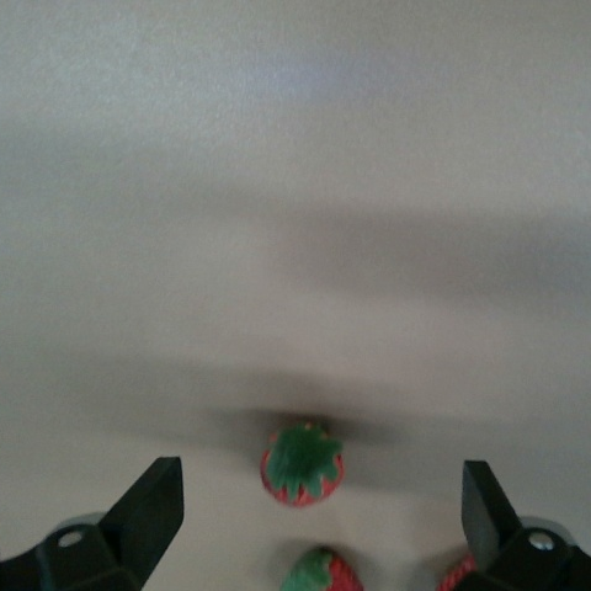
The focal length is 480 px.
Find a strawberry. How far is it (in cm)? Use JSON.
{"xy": [302, 468], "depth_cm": 16.8}
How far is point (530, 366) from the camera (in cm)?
18.4
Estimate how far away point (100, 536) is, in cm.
10.8
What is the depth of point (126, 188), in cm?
16.8
